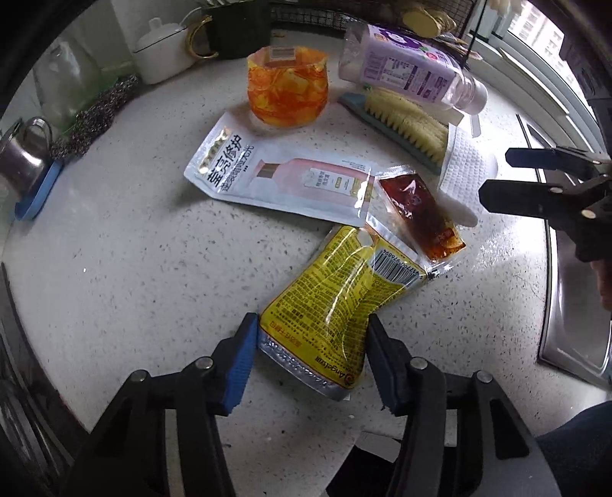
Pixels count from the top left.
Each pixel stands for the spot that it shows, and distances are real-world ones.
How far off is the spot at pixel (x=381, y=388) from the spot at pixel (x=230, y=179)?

Around 15.1 cm

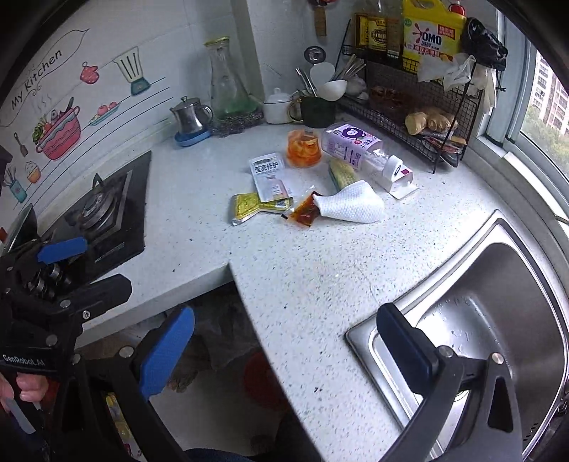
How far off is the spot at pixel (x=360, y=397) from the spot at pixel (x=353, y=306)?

Around 10.5 cm

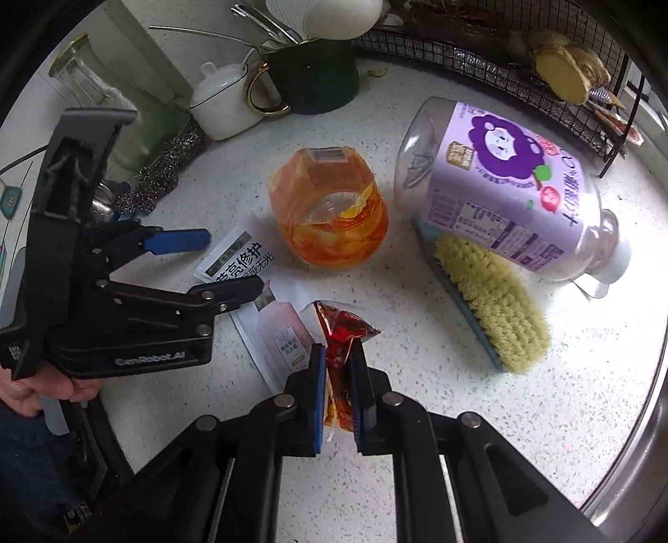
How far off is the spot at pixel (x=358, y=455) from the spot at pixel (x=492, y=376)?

Around 9.0 cm

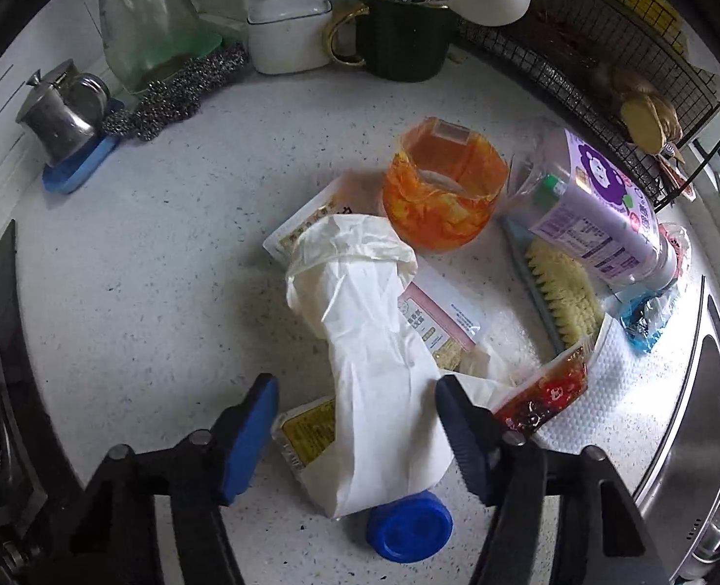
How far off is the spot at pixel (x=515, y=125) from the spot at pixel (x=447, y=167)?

Around 12.4 cm

